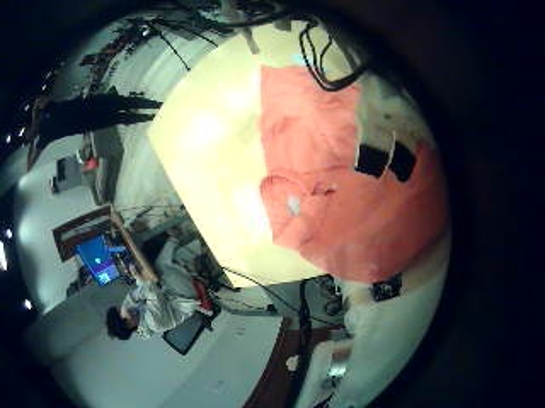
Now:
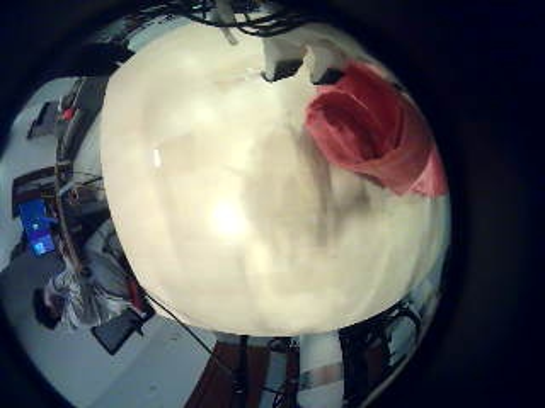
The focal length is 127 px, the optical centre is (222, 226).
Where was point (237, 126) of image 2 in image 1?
[258, 161]
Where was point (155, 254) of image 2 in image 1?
[232, 235]
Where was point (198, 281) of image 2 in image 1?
[260, 242]
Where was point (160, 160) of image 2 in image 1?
[226, 185]
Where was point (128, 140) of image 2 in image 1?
[199, 177]
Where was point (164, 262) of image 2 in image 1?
[238, 238]
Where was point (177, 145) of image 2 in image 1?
[233, 176]
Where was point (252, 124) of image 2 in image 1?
[265, 159]
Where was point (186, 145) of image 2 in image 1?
[238, 175]
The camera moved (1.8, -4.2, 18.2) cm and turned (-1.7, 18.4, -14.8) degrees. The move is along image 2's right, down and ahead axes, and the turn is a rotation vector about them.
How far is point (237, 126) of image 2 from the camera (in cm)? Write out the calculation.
In image 1: (258, 161)
Lens distortion: too large to triangulate
Depth ≈ 11.3 cm
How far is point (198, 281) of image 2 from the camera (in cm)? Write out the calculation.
In image 1: (260, 242)
Lens distortion: small
With the camera's turn undone = (260, 242) rotated by (1.7, -18.4, 14.8) degrees = (214, 241)
Parallax in y = 241 - 281 = -40 px
Pixels from centre = 241 - 226 = 15 px
Depth = (focal length × move down - pixels from centre × move ahead) / parallax = (127 × (-4.2) - 15 × 18.2) / (-40) = (-533.4 - 273) / (-40) = -806.4 / (-40) = 20.2 cm
